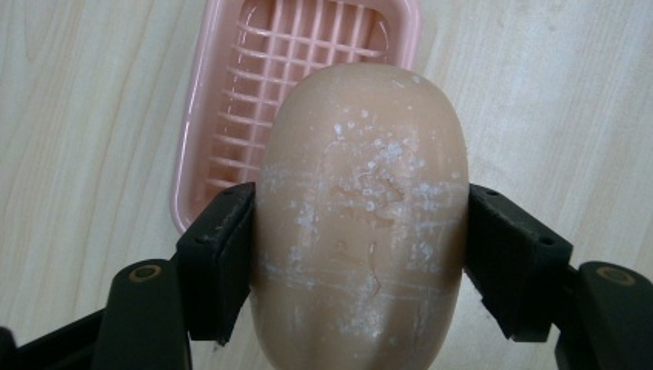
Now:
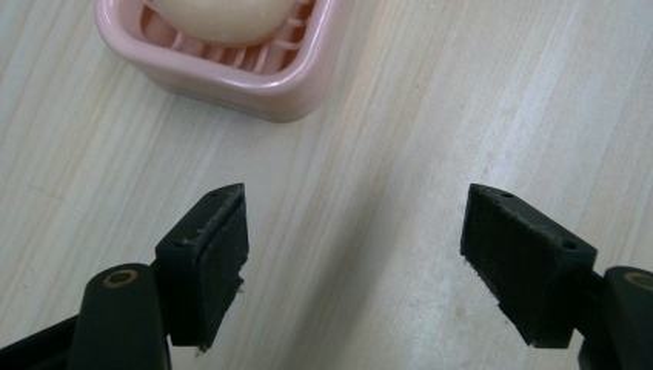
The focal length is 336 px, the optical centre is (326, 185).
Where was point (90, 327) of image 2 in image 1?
on the gripper
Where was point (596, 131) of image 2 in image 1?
[628, 240]
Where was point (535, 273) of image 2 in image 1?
on the gripper
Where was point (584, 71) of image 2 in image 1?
[614, 186]
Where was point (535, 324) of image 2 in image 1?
on the gripper
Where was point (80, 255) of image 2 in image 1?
out of view
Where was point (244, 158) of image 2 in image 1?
hidden
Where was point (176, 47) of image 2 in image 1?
hidden
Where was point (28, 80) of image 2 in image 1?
[109, 247]
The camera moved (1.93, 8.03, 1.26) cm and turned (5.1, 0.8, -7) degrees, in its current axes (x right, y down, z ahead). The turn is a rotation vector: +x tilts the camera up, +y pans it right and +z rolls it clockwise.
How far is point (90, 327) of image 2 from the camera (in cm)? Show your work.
Same point in image 1: it moves with the camera, so can't triangulate
Estimated depth ≈ 5.3 cm
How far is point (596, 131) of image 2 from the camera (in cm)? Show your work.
Same point in image 1: (628, 240)
Lens distortion: small
Without the rotation = (628, 240) rotated by (-5.1, -0.8, 7) degrees = (616, 307)
Shift in y = 307 - 131 = 176 px
Pixels from centre = 307 - 185 = 122 px
Depth = (focal length · move down - pixels from centre · move ahead) / shift = (336 · 8.03 - 122 · 1.26) / 176 = (2698.08 - 153.72) / 176 = 2544.36 / 176 = 14.5 cm
